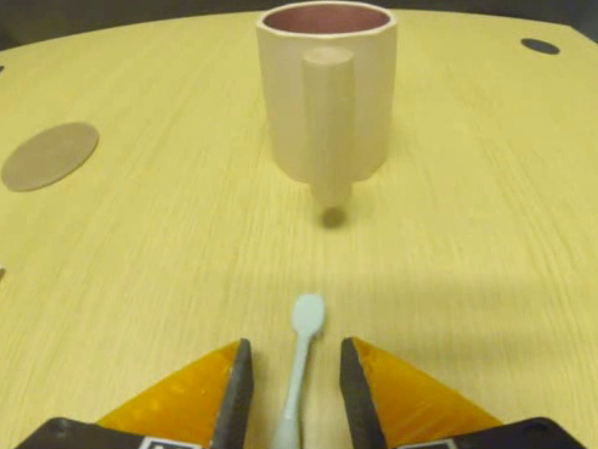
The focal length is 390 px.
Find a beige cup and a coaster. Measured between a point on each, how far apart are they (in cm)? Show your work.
Beige cup: at (323, 39), depth ≈ 16.4 cm
Coaster: at (48, 157), depth ≈ 27.3 cm
Offset across the image ≈ 22.6 cm
Depth offset = 27.3 - 16.4 = 10.9 cm
Distance = sqrt(offset across the image^2 + depth offset^2) = sqrt(22.6^2 + 10.9^2) = 25.1 cm
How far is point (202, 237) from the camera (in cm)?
20.4
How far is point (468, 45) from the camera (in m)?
0.41
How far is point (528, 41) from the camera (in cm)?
42.7
